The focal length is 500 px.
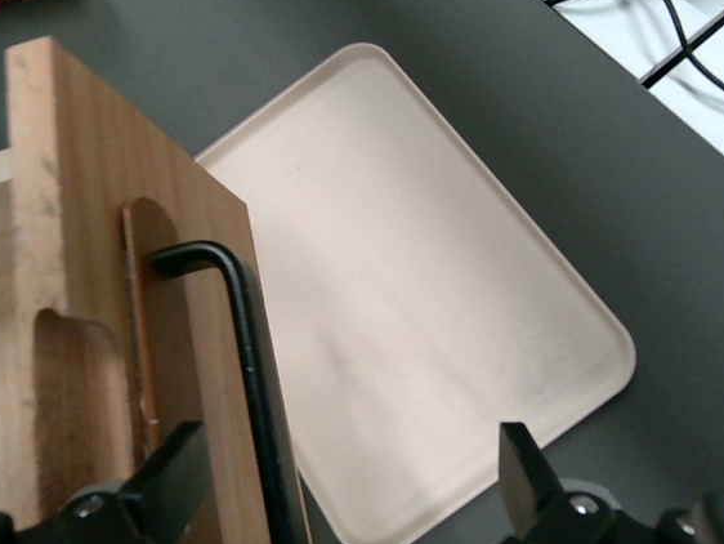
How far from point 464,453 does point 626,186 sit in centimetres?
25.5

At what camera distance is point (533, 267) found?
15.93 inches

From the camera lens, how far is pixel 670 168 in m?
0.398

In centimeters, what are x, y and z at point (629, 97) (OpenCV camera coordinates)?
(23.2, -15.2, 41.7)

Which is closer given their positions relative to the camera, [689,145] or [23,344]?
[23,344]

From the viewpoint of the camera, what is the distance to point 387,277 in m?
0.428

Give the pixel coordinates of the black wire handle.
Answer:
[255,375]

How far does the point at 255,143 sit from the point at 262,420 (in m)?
0.375

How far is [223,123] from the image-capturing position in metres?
0.494

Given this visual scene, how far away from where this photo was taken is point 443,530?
1.247 feet

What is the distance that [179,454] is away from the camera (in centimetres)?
12.7

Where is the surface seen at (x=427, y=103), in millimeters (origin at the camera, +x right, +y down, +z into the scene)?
(60, -156, 453)

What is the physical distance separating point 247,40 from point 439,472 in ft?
1.477

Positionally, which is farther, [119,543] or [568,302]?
[568,302]

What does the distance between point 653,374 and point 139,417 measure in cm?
36.4

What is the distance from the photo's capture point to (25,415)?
136 millimetres

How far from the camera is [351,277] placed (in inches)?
17.10

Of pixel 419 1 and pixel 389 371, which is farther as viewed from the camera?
pixel 419 1
